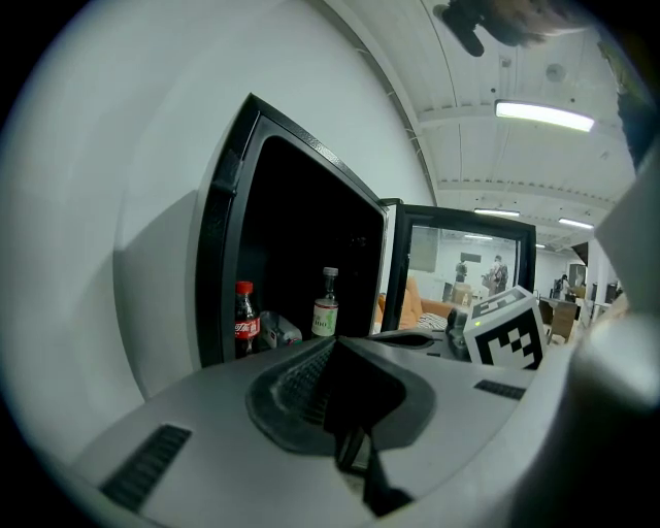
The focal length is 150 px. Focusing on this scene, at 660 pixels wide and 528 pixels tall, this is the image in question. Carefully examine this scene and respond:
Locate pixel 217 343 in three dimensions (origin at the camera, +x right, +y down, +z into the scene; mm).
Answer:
(-106, 74, 113)

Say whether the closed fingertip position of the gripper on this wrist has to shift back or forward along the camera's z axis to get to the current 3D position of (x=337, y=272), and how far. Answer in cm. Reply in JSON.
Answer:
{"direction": "forward", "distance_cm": 29.5}

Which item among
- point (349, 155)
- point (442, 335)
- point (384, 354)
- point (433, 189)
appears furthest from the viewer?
point (433, 189)

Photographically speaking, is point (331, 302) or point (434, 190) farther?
point (434, 190)

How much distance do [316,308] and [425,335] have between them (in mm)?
271

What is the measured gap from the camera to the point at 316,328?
38.5cm

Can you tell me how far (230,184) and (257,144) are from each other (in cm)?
5.1

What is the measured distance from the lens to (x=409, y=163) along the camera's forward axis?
5.598 feet

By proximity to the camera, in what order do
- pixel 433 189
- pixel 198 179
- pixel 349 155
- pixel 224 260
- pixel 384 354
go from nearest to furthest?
1. pixel 384 354
2. pixel 224 260
3. pixel 198 179
4. pixel 349 155
5. pixel 433 189

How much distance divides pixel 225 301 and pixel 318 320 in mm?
292

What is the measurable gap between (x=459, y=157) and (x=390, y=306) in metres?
3.180

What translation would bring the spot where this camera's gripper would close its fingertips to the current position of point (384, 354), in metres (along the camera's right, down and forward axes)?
(0.020, -0.002, -0.032)

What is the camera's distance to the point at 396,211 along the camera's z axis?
13.67 inches

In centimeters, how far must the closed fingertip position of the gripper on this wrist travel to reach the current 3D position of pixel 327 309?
27.9

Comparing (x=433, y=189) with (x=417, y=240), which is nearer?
(x=417, y=240)

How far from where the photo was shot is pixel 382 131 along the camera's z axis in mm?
1047

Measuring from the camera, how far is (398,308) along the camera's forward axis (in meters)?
0.347

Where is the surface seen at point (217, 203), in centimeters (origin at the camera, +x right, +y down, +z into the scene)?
(-9.5, -4.8, 10.6)

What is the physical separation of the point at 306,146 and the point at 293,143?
0.021m

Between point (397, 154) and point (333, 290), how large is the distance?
1649mm

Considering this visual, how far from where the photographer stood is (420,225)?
349mm

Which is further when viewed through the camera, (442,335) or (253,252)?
(253,252)

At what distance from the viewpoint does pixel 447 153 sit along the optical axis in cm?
193.0

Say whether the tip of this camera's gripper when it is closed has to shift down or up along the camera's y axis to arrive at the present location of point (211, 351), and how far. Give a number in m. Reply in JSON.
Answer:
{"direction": "down", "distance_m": 0.028}

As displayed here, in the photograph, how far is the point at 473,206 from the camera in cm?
324.5

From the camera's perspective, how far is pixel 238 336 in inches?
8.85

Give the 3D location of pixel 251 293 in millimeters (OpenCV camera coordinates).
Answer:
(-146, 55, 256)
